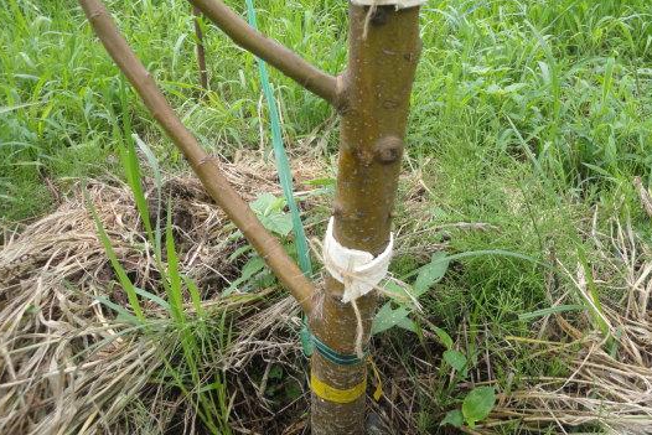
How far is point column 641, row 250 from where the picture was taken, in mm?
about 1025 millimetres
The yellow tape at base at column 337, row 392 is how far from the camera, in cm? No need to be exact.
about 73 centimetres
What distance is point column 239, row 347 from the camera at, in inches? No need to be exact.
about 34 inches
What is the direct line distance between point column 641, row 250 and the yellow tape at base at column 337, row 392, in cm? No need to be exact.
about 51 centimetres
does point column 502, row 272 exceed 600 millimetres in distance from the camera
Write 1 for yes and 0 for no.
1
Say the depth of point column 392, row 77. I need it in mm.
about 566 millimetres
